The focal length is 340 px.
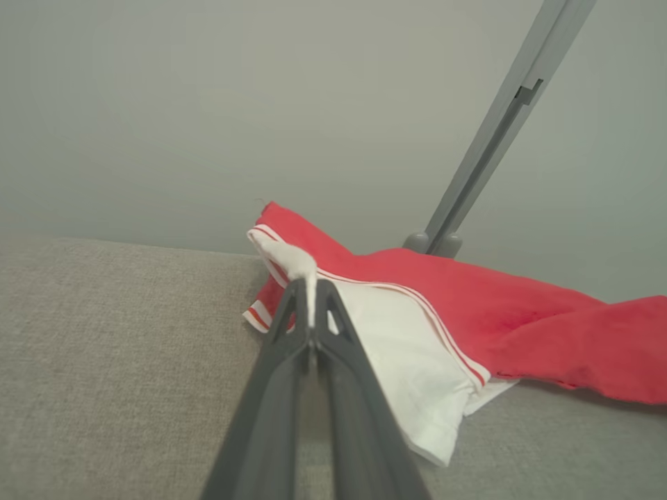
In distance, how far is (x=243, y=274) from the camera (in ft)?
0.811

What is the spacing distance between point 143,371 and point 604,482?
0.840 ft

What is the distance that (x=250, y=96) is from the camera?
0.353 metres

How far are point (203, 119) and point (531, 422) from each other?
38.8cm

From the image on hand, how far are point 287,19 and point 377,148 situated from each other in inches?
6.42

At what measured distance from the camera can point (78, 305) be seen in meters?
0.186

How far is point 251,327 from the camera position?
205mm

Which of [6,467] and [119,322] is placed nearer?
[6,467]

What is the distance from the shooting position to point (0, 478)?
113 mm

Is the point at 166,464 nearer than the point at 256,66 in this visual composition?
Yes

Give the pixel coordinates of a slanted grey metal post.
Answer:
(499, 126)

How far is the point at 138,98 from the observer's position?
33.8 centimetres

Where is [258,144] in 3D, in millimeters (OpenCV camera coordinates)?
(-85, -118, 386)

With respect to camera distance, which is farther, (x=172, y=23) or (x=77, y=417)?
(x=172, y=23)

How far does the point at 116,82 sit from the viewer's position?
32.6 centimetres

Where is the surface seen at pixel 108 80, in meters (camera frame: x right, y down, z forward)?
(-0.220, -0.166, 0.323)

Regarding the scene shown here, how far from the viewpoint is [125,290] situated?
0.671 feet

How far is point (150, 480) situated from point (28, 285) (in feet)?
0.469
